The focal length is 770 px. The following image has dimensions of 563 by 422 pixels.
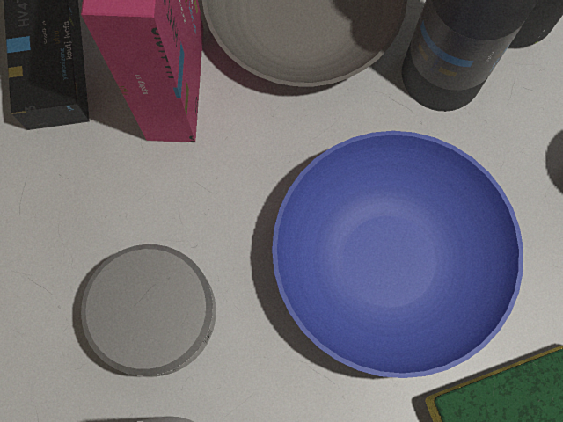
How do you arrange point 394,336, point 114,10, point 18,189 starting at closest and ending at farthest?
point 114,10, point 394,336, point 18,189

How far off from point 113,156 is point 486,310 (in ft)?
0.919

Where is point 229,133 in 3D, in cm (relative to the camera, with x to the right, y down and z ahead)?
(-3.8, -5.6, 55.5)

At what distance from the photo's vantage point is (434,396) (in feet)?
1.611

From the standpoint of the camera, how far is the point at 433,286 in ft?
1.722

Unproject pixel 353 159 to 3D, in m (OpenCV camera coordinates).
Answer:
(0.049, -0.035, 0.522)

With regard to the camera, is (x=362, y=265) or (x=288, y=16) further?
(x=288, y=16)

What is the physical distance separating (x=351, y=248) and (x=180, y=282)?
0.398 feet

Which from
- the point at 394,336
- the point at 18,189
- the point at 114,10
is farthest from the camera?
the point at 18,189

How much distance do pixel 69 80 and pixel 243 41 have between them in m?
0.127

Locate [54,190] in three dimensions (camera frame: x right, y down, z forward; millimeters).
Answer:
(-162, -15, 545)

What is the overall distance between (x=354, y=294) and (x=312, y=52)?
18.1cm

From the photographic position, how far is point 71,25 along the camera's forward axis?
1.776ft

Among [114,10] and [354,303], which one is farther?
[354,303]

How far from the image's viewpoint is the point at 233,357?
1.697 ft

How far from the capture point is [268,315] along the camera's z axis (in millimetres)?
524

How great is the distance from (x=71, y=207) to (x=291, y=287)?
0.555 feet

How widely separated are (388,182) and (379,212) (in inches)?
0.86

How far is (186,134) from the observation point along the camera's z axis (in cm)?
53.7

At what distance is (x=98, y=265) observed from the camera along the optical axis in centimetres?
53.2

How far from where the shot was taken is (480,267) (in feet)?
1.692

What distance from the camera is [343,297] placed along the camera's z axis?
20.56 inches

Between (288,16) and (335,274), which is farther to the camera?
(288,16)
